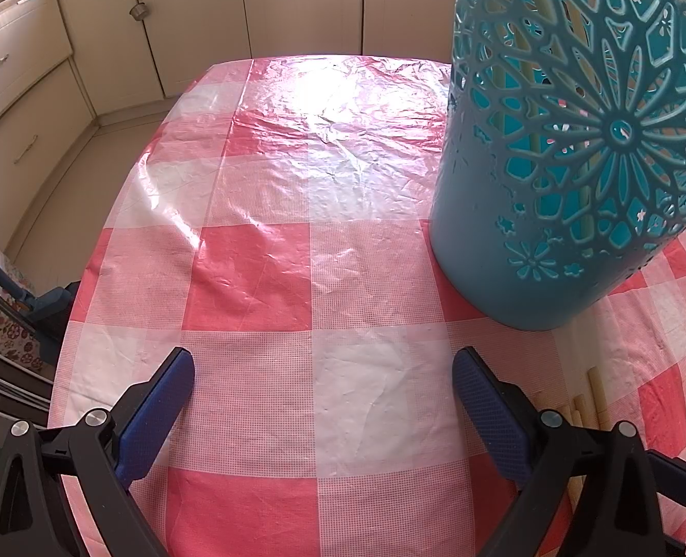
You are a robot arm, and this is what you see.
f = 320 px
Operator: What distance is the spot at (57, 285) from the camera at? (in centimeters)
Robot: 59.0 centimeters.
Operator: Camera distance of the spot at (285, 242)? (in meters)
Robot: 0.144 meters.
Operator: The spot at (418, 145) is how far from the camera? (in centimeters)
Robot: 18.9 centimeters.
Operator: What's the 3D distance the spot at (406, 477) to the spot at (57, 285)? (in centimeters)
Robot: 92.3 centimeters.
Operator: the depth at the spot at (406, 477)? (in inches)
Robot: 3.7 inches.
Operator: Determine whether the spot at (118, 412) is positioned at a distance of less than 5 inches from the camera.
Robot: Yes.
